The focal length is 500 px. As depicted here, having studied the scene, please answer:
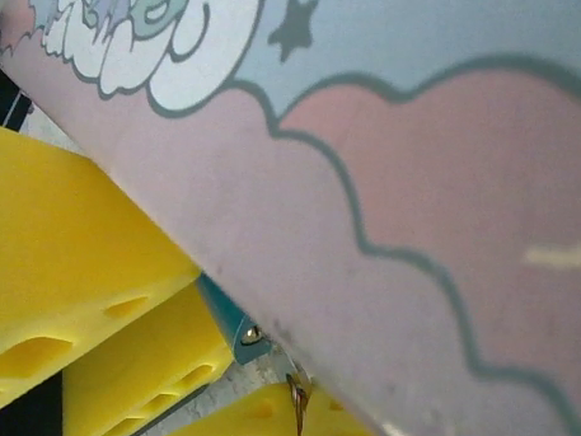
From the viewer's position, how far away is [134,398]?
0.375 feet

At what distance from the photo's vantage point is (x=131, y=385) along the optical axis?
0.380 ft

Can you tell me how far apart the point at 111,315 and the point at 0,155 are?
0.028 m

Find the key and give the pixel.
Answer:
(299, 407)

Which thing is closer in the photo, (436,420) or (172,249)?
(436,420)

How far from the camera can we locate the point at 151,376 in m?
0.115

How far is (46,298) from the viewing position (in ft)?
0.214

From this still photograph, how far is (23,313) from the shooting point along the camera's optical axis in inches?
2.47

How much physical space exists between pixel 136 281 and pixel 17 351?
0.064ft

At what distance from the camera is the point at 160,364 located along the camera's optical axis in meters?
0.115

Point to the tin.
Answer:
(458,170)

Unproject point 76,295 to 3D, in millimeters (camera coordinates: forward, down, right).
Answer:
(68, 11, -29)

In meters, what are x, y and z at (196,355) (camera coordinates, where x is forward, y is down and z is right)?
(0.113, 0.031, -0.022)

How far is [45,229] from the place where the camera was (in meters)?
0.070

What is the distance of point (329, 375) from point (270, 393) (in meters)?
0.043

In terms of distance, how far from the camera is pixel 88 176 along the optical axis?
3.18 inches
